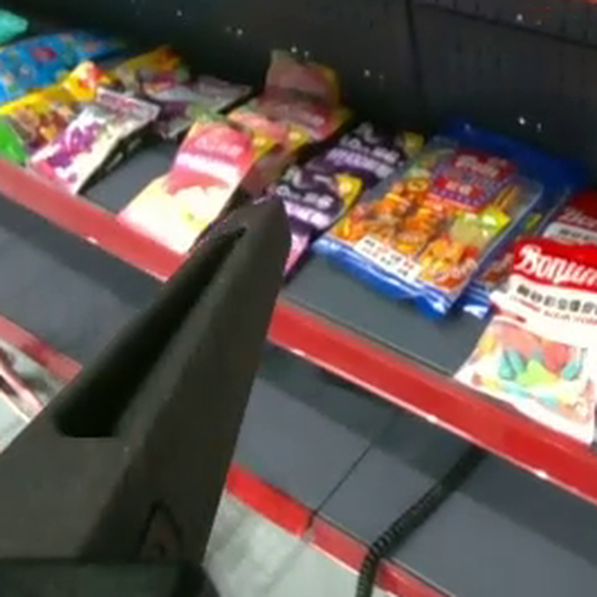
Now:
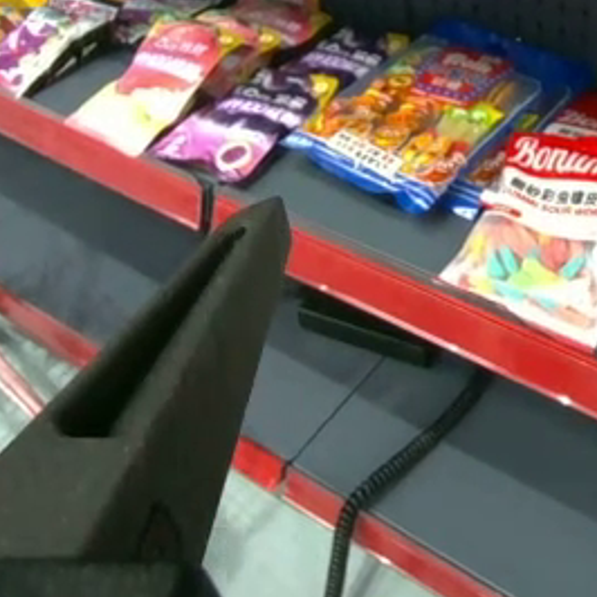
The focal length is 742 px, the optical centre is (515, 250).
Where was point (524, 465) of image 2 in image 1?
[530, 514]
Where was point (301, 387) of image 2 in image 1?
[324, 438]
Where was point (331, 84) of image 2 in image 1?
[354, 184]
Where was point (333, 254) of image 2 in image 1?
[361, 352]
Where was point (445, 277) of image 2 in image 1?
[460, 376]
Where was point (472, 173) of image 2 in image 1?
[482, 275]
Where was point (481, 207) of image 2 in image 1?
[490, 308]
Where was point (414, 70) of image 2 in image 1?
[429, 174]
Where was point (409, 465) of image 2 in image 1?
[425, 514]
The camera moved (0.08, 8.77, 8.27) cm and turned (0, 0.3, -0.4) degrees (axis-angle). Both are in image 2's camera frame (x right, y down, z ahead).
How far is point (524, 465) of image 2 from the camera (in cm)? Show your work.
Match in image 1: (530, 514)
Lens distortion: small
Corrected for the turn = (530, 514) rotated by (0, -0.3, 0.4) degrees = (524, 514)
Parallax in y = 514 − 465 = 49 px
Pixels from centre = 514 − 250 = 264 px
Depth = (focal length × move down − pixels from centre × move ahead) / parallax = (742 × 8.77 − 264 × 8.27) / 49 = (6507.34 − 2183.28) / 49 = 4324.06 / 49 = 88.2 cm
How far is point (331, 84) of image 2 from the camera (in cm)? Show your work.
Match in image 1: (354, 184)
Lens distortion: small
Corrected for the turn = (354, 184) rotated by (0, -0.3, 0.4) degrees = (350, 183)
Parallax in y = 183 − 84 = 99 px
Pixels from centre = 183 − 250 = -67 px
Depth = (focal length × move down − pixels from centre × move ahead) / parallax = (742 × 8.77 − (-67) × 8.27) / 99 = (6507.34 − (-554.09)) / 99 = 7061.43 / 99 = 71.3 cm
